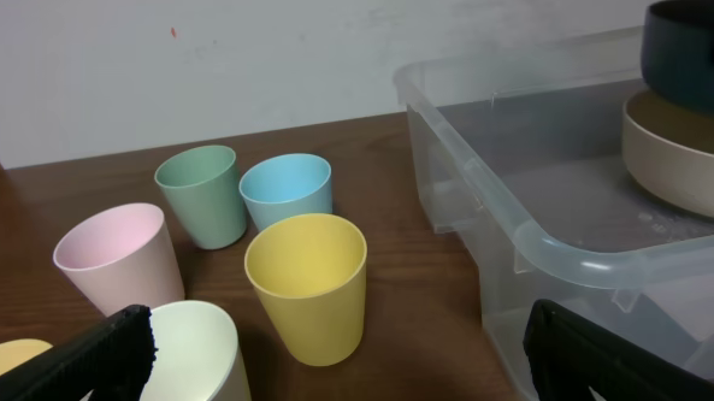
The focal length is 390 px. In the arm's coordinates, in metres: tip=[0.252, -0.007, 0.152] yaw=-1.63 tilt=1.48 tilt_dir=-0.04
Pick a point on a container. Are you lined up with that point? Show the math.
Container: pixel (525, 220)
Where the gripper would land if it went straight down: below the picture
Offset right in the picture ≈ 0.081 m
Offset up in the picture ≈ 0.072 m
Picture right, in the arm's axes = (cos(yaw), sin(yaw)) = (cos(-1.63), sin(-1.63)) = (-0.059, -0.998)
Picture up, in the arm's axes = (-sin(yaw), cos(yaw)) = (0.998, -0.059)
Move = offset right × picture right + offset up × picture up = 0.081 × (-0.059, -0.998) + 0.072 × (0.998, -0.059) = (0.067, -0.085) m
New position = tip + move = (0.252, -0.007) + (0.067, -0.085) = (0.319, -0.092) m
Distance to move = √(0.067² + (-0.085)²) = 0.108 m
Lined up (within 0.02 m)? 0.108 ≥ 0.02, so no
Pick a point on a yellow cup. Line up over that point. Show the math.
Yellow cup: pixel (306, 255)
Where the gripper would land if it went straight down: below the picture
Offset right in the picture ≈ -0.031 m
Offset up in the picture ≈ 0.151 m
Picture right, in the arm's axes = (cos(yaw), sin(yaw)) = (cos(-1.63), sin(-1.63)) = (-0.059, -0.998)
Picture up, in the arm's axes = (-sin(yaw), cos(yaw)) = (0.998, -0.059)
Move = offset right × picture right + offset up × picture up = -0.031 × (-0.059, -0.998) + 0.151 × (0.998, -0.059) = (0.153, 0.022) m
New position = tip + move = (0.252, -0.007) + (0.153, 0.022) = (0.405, 0.015) m
Distance to move = √(0.153² + 0.022²) = 0.155 m
Already lined up (within 0.02 m)? 0.155 ≥ 0.02, so no
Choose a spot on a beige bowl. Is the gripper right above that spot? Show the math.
Beige bowl: pixel (667, 131)
Where the gripper would land if it went straight down: below the picture
Offset right in the picture ≈ 0.265 m
Offset up in the picture ≈ 0.229 m
Picture right, in the arm's axes = (cos(yaw), sin(yaw)) = (cos(-1.63), sin(-1.63)) = (-0.059, -0.998)
Picture up, in the arm's axes = (-sin(yaw), cos(yaw)) = (0.998, -0.059)
Move = offset right × picture right + offset up × picture up = 0.265 × (-0.059, -0.998) + 0.229 × (0.998, -0.059) = (0.213, -0.278) m
New position = tip + move = (0.252, -0.007) + (0.213, -0.278) = (0.465, -0.285) m
Distance to move = √(0.213² + (-0.278)²) = 0.350 m
Lined up (within 0.02 m)? 0.350 ≥ 0.02, so no
